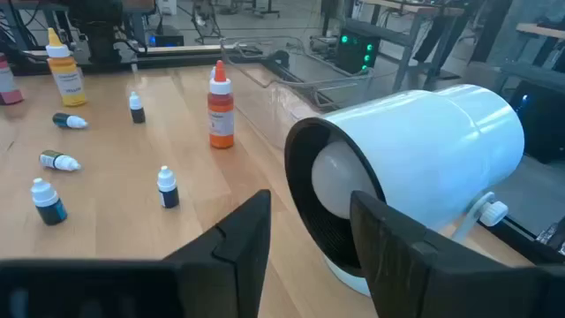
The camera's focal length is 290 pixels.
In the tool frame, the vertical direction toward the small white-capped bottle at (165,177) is down.
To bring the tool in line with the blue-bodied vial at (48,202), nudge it left.
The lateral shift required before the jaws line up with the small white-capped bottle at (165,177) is 12.5cm left.
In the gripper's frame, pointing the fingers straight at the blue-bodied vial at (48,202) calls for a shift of 22.3cm left and 7.2cm down.
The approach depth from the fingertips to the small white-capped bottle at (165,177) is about 16.1cm.
